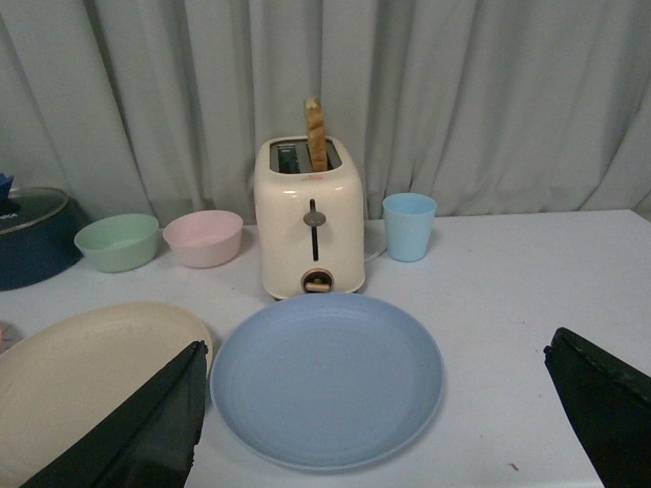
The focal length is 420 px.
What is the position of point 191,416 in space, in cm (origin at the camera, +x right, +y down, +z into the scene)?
(-3.0, 3.8, 9.1)

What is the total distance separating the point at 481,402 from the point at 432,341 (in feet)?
0.24

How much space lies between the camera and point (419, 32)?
0.56m

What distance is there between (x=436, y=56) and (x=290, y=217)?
1.057 feet

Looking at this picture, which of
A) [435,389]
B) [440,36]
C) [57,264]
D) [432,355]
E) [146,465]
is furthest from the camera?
[57,264]

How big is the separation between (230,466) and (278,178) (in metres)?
0.30

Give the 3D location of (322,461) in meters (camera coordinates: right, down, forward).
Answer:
(-0.002, 0.179, 0.340)

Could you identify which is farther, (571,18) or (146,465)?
(571,18)

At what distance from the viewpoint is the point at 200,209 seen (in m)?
0.71

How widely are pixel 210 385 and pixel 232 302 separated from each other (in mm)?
172

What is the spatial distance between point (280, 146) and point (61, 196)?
0.36 m

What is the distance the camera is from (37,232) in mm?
582

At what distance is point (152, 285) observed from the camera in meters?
0.59

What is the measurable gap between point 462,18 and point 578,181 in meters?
0.37

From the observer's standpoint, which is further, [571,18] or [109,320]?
[571,18]

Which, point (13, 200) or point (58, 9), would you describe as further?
point (13, 200)

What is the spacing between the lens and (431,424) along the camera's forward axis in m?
0.37

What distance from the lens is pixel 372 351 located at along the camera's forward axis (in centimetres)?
45.2

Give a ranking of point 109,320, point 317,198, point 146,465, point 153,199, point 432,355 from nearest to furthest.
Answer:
point 146,465 → point 432,355 → point 317,198 → point 109,320 → point 153,199

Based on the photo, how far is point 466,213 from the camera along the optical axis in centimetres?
76.1

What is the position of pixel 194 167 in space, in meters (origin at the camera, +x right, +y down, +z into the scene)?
(-0.210, -0.123, 0.672)

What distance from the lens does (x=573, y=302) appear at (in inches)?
20.94

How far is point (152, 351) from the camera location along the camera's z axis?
466 millimetres
